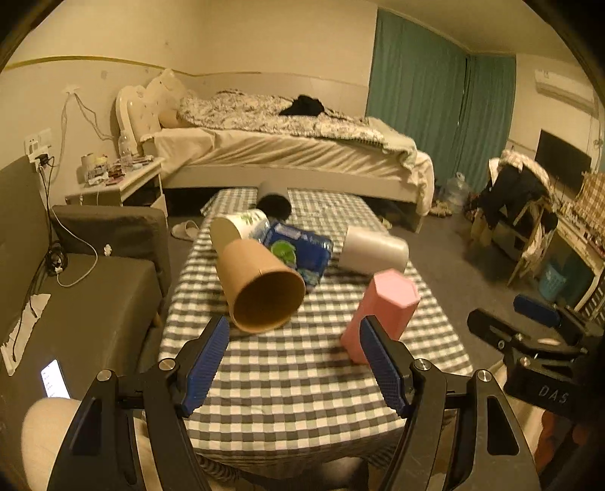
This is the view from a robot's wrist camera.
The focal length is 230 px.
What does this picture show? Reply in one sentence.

A gripper is held over a table with a checked cloth and several cups and containers on it, in a bedroom with a bed, a sofa and teal curtains.

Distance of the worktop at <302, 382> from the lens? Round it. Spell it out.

Twenty-one centimetres

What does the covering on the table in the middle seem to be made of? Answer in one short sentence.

It seems to be made of fabric.

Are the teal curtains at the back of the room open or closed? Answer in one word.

Closed

